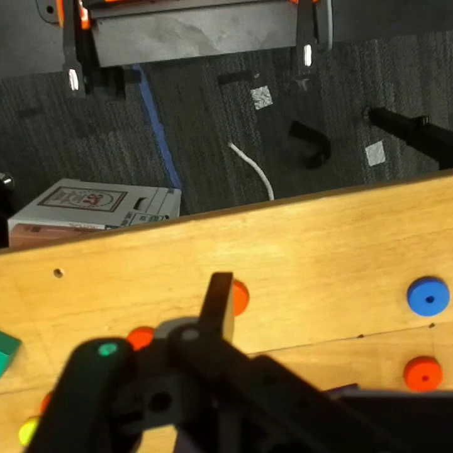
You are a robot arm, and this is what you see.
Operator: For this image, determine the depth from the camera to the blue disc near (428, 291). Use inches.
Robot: Somewhere near 16.4 in.
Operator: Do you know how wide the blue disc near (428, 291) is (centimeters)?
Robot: I'd say 3.8 cm.
